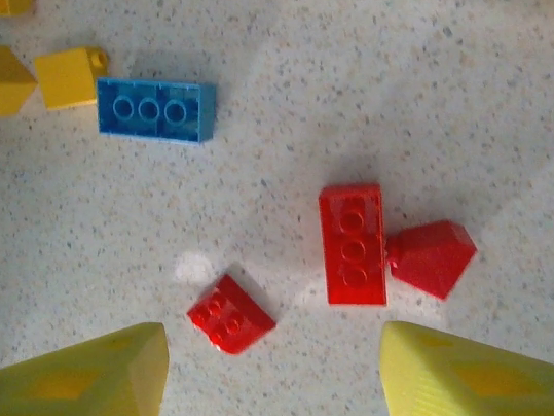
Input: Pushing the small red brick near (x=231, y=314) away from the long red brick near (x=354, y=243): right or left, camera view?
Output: left
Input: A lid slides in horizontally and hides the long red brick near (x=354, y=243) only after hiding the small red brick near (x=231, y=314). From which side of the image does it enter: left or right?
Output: left
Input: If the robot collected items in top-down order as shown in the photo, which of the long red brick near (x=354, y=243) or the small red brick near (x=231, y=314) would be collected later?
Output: the small red brick
